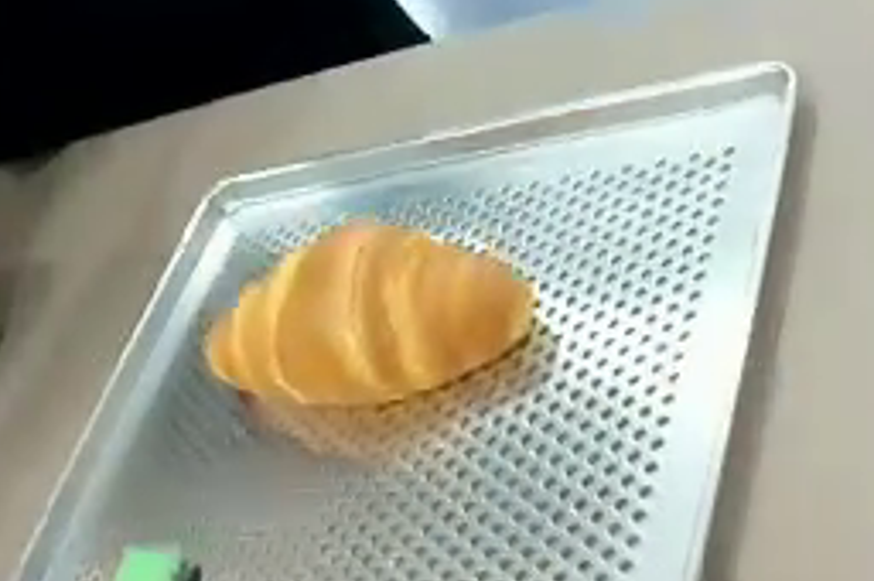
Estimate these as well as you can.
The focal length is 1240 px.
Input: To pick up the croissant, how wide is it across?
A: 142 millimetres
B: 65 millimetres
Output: B
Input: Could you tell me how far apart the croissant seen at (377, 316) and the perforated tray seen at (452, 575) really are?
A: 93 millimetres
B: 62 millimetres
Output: A
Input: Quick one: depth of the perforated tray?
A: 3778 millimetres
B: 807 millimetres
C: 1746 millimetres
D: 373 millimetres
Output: D
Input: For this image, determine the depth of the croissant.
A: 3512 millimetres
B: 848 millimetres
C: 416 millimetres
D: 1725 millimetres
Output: C
